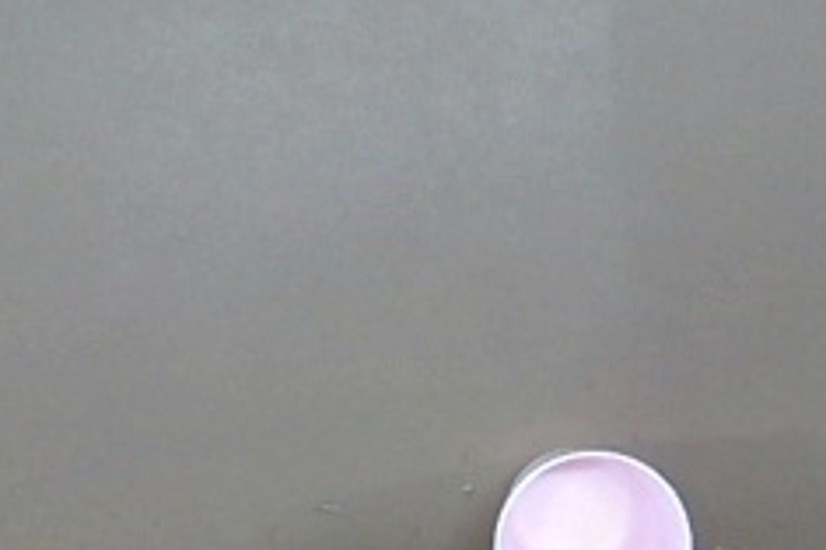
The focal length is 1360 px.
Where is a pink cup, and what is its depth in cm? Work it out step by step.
Pixel: (593, 534)
Edges: (495, 548), (691, 548)
Size in pixels = 691 - 495 = 196 px
Real size ≈ 8.2 cm
Distance from the camera = focal length × real size / size in pixels = 1360 × 8.2 / 196 = 56.9 cm
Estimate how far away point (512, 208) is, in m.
0.585
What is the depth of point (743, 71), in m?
0.576
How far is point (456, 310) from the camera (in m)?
0.592
